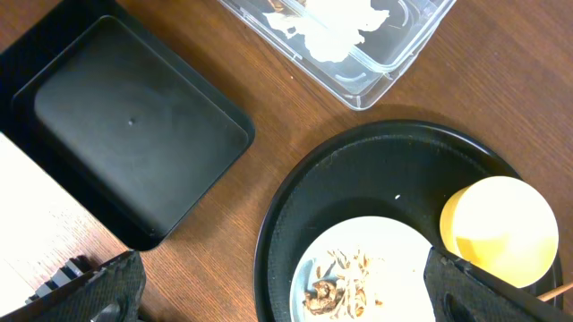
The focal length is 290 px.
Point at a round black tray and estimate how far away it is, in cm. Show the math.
Location: (389, 169)
Endpoints: (255, 256), (482, 144)
Size in pixels = sqrt((482 - 255)^2 + (256 - 144)^2) = 253 px
Actual size: about 31.1 cm
Distance from the camera = focal length * actual size / size in pixels = 290 * 31.1 / 253 = 35.6 cm
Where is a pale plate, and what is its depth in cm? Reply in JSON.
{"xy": [389, 240], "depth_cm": 34.6}
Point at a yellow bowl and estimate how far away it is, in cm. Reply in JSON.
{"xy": [498, 224], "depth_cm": 35.2}
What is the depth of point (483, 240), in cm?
35.6
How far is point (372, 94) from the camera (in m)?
0.372
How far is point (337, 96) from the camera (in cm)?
37.2
